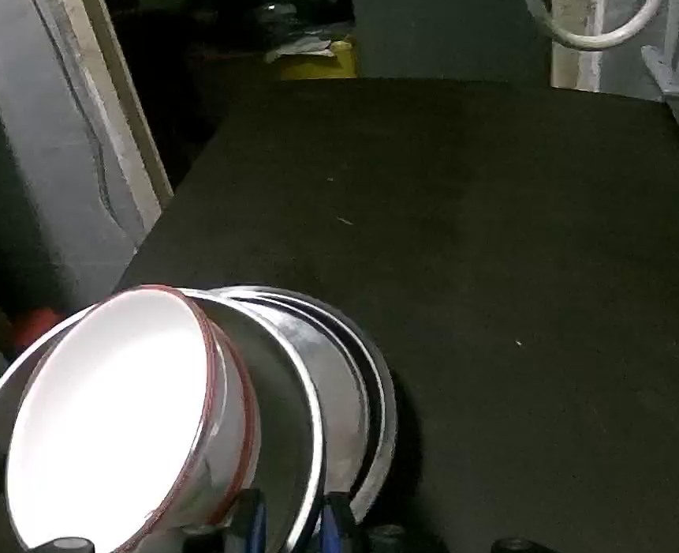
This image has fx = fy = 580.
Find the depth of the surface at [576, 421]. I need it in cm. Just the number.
26.5
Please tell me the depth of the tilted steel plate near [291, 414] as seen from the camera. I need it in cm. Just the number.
16.1
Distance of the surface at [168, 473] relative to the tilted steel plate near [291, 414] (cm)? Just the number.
4.3
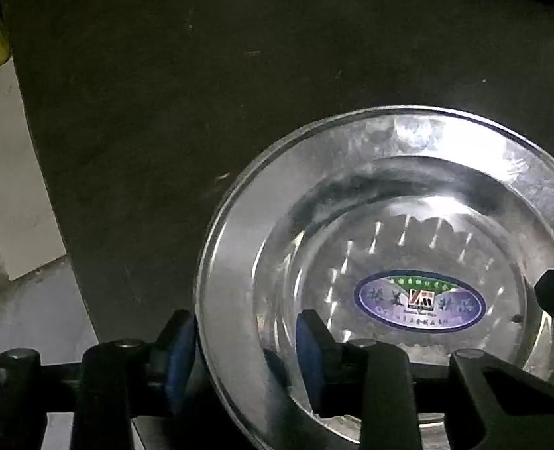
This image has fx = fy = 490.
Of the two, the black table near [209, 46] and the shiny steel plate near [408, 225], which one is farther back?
black table
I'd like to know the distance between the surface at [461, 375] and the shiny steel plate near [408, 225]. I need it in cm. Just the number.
11.7
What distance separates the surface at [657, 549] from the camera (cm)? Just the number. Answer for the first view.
21.1
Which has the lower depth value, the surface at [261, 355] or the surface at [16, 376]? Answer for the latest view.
surface at [16, 376]
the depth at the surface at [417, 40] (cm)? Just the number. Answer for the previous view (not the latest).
114.1
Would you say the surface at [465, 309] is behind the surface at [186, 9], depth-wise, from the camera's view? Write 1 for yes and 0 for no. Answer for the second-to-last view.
0
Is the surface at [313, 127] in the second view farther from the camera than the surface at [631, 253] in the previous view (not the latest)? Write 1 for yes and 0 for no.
0
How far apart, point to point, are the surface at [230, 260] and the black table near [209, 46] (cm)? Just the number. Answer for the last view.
18.1
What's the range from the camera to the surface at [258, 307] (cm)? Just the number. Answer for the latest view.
17.3
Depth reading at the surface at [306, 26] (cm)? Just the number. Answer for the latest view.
30.9
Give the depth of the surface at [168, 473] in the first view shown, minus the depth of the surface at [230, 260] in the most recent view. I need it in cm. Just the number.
-4.6
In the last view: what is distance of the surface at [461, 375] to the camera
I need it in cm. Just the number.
8.6
